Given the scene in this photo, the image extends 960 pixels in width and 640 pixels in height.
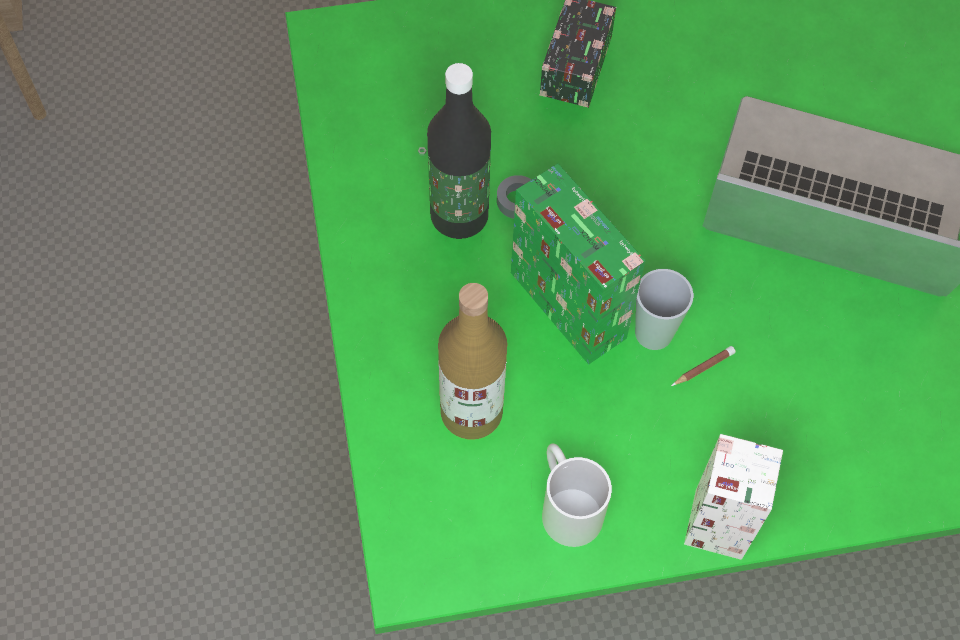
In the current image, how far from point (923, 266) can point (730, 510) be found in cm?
42.3

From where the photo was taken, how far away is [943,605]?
2.526 metres

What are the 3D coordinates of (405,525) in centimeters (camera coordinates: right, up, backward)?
(-8.7, -24.0, -164.7)

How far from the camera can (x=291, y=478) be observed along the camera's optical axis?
2.619 meters

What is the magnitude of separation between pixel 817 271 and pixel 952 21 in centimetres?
46.4

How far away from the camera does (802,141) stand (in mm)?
1879

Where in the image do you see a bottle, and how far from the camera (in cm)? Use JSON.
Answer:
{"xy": [459, 160], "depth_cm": 165.5}

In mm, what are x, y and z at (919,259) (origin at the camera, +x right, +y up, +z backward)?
(523, 72, -1678)

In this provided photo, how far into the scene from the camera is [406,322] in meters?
1.765

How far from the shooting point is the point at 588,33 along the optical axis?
6.192ft

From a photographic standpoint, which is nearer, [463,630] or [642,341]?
[642,341]

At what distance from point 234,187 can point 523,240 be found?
1342mm

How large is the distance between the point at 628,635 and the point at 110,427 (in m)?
1.036

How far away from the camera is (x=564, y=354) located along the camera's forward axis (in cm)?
174.8

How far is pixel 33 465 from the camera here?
2.624 meters

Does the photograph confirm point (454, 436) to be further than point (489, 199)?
No

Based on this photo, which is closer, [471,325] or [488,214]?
[471,325]

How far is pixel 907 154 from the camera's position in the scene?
187.1cm
